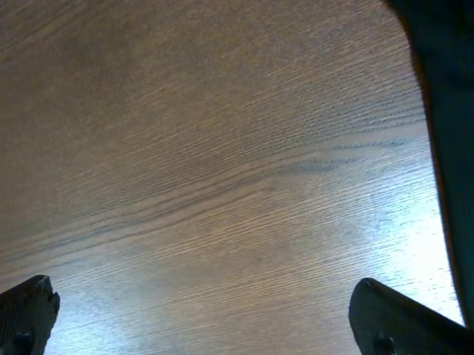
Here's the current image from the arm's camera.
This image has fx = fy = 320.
Looking at the image, how far left or right of the fingertips is the black garment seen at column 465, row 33?
Maybe 16.2 centimeters to the right.
How much approach distance remains between the fingertips and the black garment?
Looks like 14.5 centimeters.
